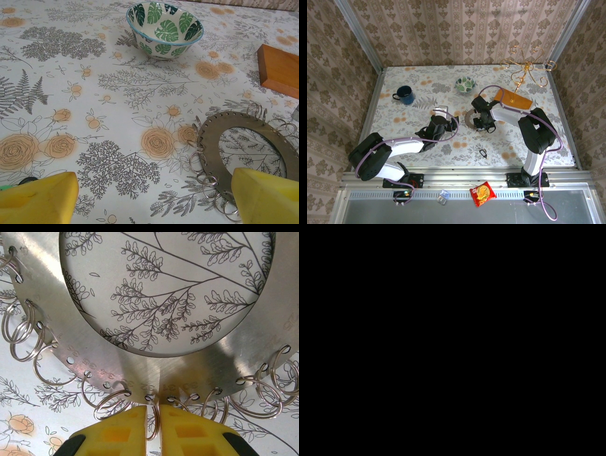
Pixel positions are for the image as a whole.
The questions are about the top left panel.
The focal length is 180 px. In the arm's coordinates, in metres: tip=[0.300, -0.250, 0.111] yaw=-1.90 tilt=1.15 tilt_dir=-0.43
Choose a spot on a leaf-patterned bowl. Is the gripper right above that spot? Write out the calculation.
Leaf-patterned bowl: at (164, 28)
Spot straight below the gripper: (132, 213)
Offset right in the image ≈ 0.036 m
Offset up in the image ≈ 0.296 m
Image right, in the arm's axes = (cos(yaw), sin(yaw)) = (cos(-1.90), sin(-1.90)) = (-0.323, -0.946)
Image up, in the arm's axes = (-sin(yaw), cos(yaw)) = (0.946, -0.323)
Move = offset right · image right + offset up · image up = 0.036 · (-0.323, -0.946) + 0.296 · (0.946, -0.323) = (0.268, -0.130) m
Target = tip + move = (0.300, -0.250) + (0.268, -0.130) = (0.568, -0.380) m
Distance to move = √(0.268² + (-0.130)²) = 0.298 m
Lined up (within 0.02 m)? 0.298 ≥ 0.02, so no
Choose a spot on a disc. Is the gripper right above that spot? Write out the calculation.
Disc: at (215, 140)
Spot straight below the gripper: (132, 213)
Offset right in the image ≈ 0.098 m
Offset up in the image ≈ 0.084 m
Image right, in the arm's axes = (cos(yaw), sin(yaw)) = (cos(-1.90), sin(-1.90)) = (-0.323, -0.946)
Image up, in the arm's axes = (-sin(yaw), cos(yaw)) = (0.946, -0.323)
Move = offset right · image right + offset up · image up = 0.098 · (-0.323, -0.946) + 0.084 · (0.946, -0.323) = (0.048, -0.120) m
Target = tip + move = (0.300, -0.250) + (0.048, -0.120) = (0.348, -0.370) m
Distance to move = √(0.048² + (-0.120)²) = 0.129 m
Lined up (within 0.02 m)? 0.129 ≥ 0.02, so no
